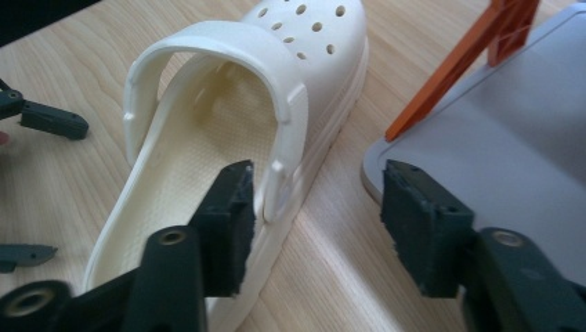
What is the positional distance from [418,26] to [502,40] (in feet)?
0.25

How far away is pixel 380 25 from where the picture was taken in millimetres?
268

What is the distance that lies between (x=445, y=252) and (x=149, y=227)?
0.15 meters

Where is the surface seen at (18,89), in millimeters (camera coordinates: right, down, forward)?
(-254, -71, 277)

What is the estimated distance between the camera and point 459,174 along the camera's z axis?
197 mm

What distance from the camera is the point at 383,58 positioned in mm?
251

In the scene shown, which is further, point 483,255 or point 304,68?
point 304,68

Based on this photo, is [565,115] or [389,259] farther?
[565,115]

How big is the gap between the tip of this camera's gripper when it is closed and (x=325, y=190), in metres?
0.10

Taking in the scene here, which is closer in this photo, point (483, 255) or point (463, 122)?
point (483, 255)

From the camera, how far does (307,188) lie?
0.667 ft

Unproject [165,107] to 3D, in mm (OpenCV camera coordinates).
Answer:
(-68, -31, 160)

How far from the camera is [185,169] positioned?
0.18m

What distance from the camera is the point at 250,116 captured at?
7.30 inches

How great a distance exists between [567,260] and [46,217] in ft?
1.12

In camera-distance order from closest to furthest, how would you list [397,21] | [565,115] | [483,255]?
1. [483,255]
2. [565,115]
3. [397,21]

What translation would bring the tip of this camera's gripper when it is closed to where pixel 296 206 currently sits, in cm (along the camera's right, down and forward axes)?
(-0.6, 2.0, 8.1)

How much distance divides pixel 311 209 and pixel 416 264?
12.2 cm

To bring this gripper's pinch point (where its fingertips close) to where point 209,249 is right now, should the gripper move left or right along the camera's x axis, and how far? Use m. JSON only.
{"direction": "left", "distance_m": 0.029}

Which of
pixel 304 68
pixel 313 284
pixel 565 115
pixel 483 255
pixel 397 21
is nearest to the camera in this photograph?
pixel 483 255

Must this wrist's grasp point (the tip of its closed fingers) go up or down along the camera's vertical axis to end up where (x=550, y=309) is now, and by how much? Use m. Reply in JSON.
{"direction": "down", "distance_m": 0.018}

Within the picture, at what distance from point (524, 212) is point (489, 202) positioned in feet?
0.07

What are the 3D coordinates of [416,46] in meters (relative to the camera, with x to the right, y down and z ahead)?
(0.105, -0.101, 0.254)

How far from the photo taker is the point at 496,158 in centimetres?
20.0

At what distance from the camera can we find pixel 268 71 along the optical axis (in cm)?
12.2

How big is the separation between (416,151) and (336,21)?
0.10 m

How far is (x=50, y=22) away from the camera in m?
0.33
